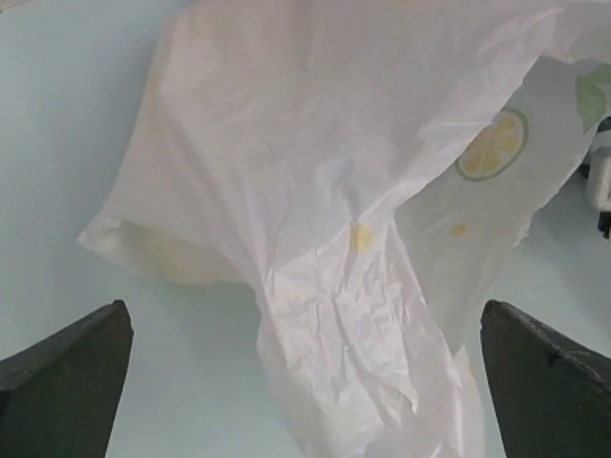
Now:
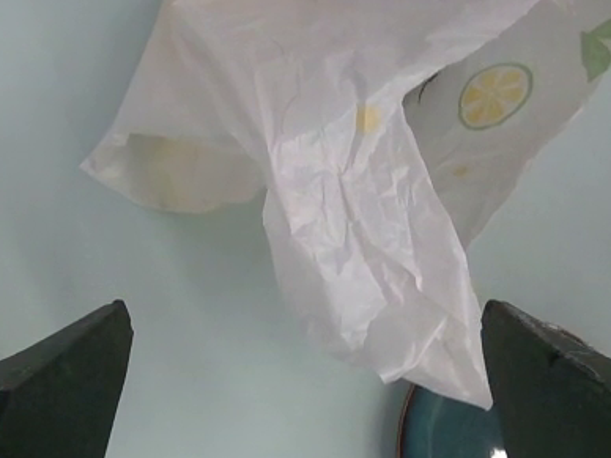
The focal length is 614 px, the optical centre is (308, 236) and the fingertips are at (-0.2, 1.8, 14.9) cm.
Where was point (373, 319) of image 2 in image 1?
[370, 442]
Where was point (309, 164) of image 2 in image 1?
[303, 290]
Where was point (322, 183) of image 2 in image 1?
[316, 309]
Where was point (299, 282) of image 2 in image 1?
[296, 409]
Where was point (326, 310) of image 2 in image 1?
[323, 437]
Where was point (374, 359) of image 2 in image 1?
out of view
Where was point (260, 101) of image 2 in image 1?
[252, 222]
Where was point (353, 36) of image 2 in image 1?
[345, 127]
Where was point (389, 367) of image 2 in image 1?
out of view
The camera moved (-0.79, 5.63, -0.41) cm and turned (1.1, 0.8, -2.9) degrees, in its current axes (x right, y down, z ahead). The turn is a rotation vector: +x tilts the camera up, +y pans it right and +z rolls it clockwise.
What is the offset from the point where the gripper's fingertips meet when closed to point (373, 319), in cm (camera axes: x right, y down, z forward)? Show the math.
Match in image 1: (370, 442)
Lens distortion: small
Corrected for the turn = (370, 442) rotated by (-1.1, -0.8, 2.9) degrees = (351, 458)
Disparity in y = 458 - 319 = 139 px
Pixels from centre = 458 - 236 = 222 px
Depth = (focal length * move down - pixels from centre * move ahead) / disparity = (614 * 5.63 - 222 * (-0.41)) / 139 = (3456.82 - (-91.02)) / 139 = 3547.84 / 139 = 25.5 cm
Right of the camera = (x - centre x) * depth / focal length = (373 - 308) * 25.5 / 614 = 2.7 cm
Down from the camera = (y - centre y) * depth / focal length = (319 - 236) * 25.5 / 614 = 3.4 cm
Offset = (right, down, depth) - fingertips = (2.7, 3.4, 25.5) - (-0.2, 1.8, 14.9) = (2.9, 1.6, 10.6) cm
Is that point where the fingertips would close? no
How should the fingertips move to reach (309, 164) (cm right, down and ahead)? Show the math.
Match in image 1: (303, 290)
Lens distortion: small
Corrected for the turn = (303, 290) rotated by (-1.1, -0.8, 2.9) degrees = (291, 301)
Disparity in y = 301 - 164 = 137 px
Pixels from centre = 301 - 236 = 65 px
Depth = (focal length * move down - pixels from centre * move ahead) / disparity = (614 * 5.63 - 65 * (-0.41)) / 137 = (3456.82 - (-26.65)) / 137 = 3483.47 / 137 = 25.4 cm
Right of the camera = (x - centre x) * depth / focal length = (309 - 308) * 25.4 / 614 = 0.0 cm
Down from the camera = (y - centre y) * depth / focal length = (164 - 236) * 25.4 / 614 = -3.0 cm
Offset = (right, down, depth) - fingertips = (0.0, -3.0, 25.4) - (-0.2, 1.8, 14.9) = (0.2, -4.8, 10.5) cm
Is that point where the fingertips would close? no
